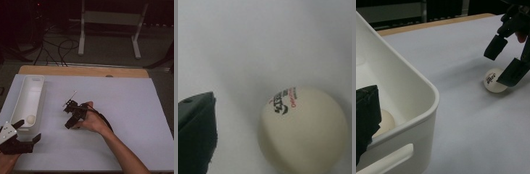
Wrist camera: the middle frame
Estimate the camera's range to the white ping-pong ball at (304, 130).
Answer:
about 3.7 inches
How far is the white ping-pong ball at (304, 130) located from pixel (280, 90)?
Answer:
about 1.8 inches
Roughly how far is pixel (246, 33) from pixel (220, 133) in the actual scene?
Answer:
about 2.2 inches
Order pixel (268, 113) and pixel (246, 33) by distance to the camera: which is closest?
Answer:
pixel (268, 113)
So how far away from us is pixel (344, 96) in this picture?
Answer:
about 5.2 inches
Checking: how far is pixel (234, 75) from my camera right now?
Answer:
about 5.5 inches
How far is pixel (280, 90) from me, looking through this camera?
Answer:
about 5.4 inches
